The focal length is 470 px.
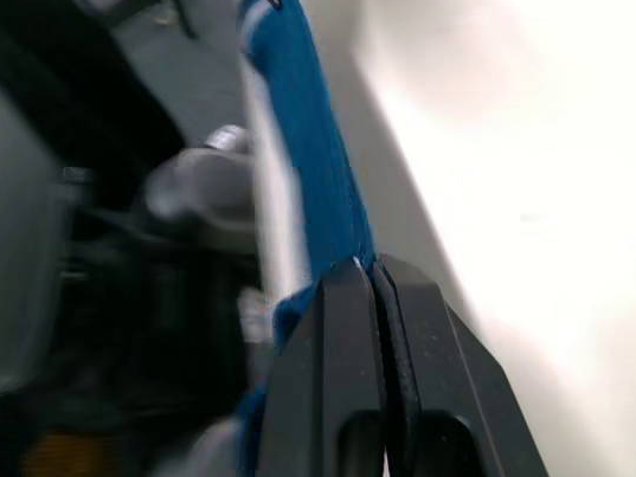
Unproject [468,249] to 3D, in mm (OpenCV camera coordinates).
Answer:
(56, 4, 171)

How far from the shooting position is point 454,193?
7.16 inches

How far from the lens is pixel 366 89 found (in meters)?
0.220

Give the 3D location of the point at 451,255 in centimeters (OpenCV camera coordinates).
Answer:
(5.0, 0.6, 17.3)

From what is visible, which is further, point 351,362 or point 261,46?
point 261,46

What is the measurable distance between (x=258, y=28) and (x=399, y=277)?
5.61 inches

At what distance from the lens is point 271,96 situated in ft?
0.586

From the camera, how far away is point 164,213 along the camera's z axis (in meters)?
0.376

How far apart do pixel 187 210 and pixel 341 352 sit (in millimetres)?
329

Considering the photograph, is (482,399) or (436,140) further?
(436,140)

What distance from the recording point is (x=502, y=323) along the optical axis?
15.4cm

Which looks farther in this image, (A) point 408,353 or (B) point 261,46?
(B) point 261,46

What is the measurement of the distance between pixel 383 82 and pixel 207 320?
8.67 inches

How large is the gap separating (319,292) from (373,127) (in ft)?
0.495

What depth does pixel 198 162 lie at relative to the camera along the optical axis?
1.276 feet

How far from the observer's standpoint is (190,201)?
1.221 feet

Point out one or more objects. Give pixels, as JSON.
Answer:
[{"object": "sock", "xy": [308, 141]}]

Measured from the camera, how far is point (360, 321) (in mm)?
68
